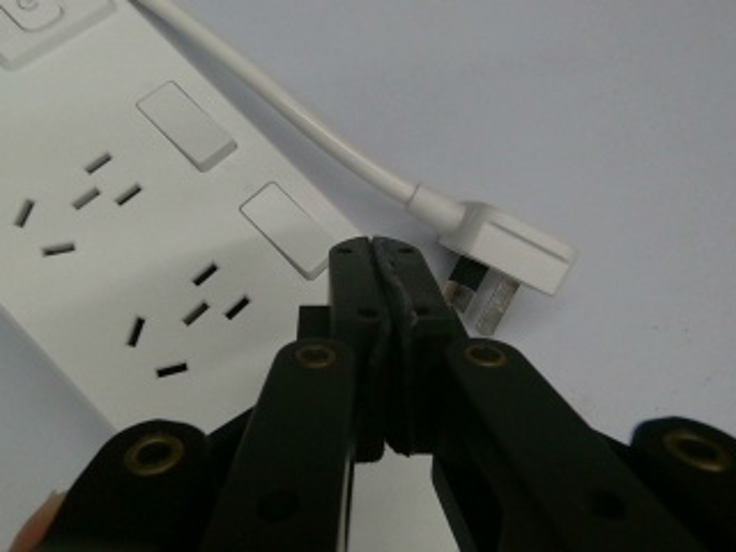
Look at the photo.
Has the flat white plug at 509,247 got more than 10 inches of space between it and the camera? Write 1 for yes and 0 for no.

0

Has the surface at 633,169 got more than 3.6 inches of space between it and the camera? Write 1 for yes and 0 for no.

1

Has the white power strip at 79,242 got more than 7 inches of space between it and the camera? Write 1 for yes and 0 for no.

0

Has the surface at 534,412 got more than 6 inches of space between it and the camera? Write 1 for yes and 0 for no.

0

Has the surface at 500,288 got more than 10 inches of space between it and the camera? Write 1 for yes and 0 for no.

0

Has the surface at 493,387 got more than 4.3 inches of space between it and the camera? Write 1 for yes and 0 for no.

0

